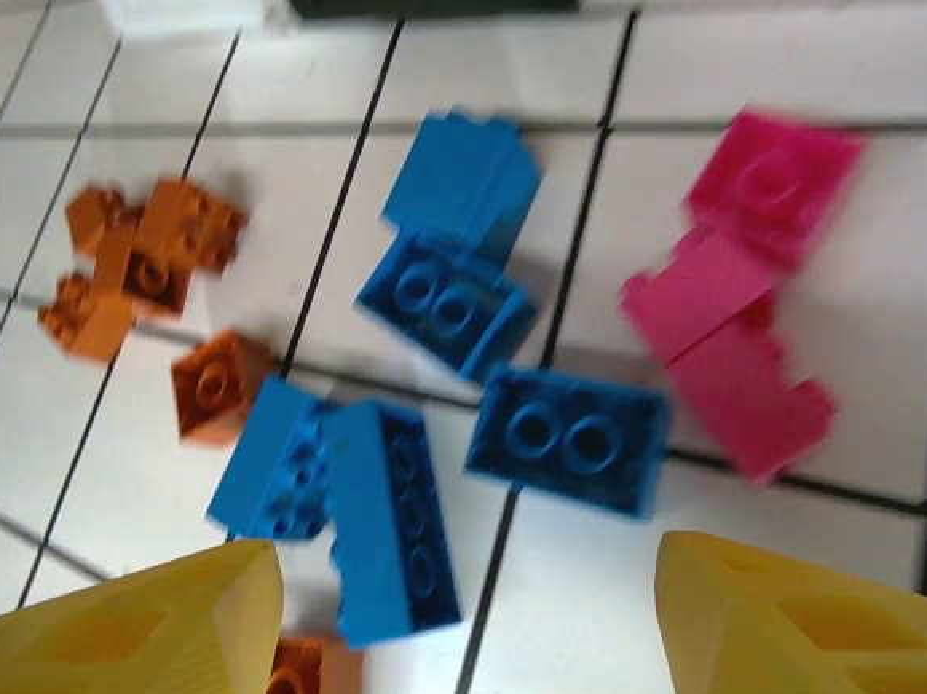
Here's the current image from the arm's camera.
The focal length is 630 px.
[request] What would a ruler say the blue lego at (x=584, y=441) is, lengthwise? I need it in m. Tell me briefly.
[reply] 0.049 metres end to end.
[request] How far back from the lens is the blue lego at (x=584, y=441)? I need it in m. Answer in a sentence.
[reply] It's about 0.163 metres away.
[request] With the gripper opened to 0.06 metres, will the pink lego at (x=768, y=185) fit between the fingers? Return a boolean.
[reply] True
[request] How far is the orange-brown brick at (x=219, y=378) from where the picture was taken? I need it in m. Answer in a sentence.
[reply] I'd say 0.224 metres.
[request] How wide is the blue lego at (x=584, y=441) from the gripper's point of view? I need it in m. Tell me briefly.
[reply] Roughly 0.030 metres.
